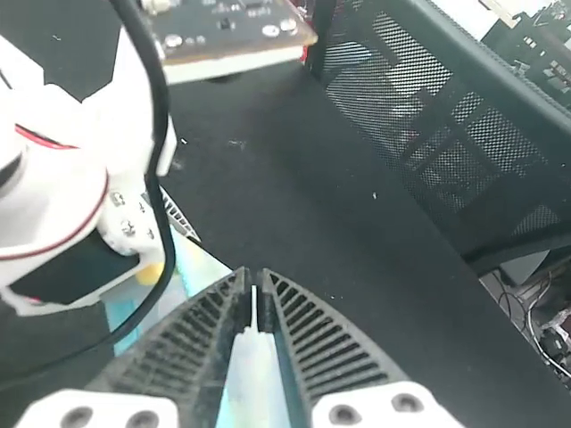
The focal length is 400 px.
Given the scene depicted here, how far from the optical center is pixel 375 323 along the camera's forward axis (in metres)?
0.393

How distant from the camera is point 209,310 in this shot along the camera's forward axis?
0.371 ft

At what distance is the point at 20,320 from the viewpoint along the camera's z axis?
0.957 ft

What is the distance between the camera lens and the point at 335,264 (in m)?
0.416

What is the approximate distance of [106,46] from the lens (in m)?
0.480

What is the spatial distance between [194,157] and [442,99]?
12.04 inches

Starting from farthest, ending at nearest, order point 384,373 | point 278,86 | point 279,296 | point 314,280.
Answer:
point 278,86 > point 314,280 > point 279,296 > point 384,373

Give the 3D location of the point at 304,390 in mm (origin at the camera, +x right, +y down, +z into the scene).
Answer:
(5, 37, 84)

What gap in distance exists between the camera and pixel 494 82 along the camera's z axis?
1.417 feet

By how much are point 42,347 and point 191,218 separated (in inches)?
6.22

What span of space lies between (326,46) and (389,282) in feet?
1.198

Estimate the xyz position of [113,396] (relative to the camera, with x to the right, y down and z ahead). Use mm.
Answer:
(-32, 35, 77)

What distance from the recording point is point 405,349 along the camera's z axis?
15.27 inches

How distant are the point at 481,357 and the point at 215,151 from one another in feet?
1.156

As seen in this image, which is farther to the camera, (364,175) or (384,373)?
(364,175)

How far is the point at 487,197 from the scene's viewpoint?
500mm

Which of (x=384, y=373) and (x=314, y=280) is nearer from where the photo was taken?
(x=384, y=373)
